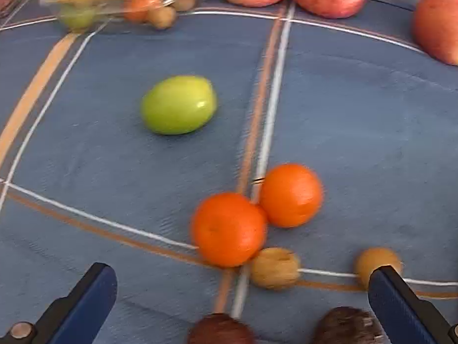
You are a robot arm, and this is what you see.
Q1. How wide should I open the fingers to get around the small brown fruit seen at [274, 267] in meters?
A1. 0.025 m.

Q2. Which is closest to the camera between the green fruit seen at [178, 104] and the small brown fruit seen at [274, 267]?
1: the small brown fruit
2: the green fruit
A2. 1

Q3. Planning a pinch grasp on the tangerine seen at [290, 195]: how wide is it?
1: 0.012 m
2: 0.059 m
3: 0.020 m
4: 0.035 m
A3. 4

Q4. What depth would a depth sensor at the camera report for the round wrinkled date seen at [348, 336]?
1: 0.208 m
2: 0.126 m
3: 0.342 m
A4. 2

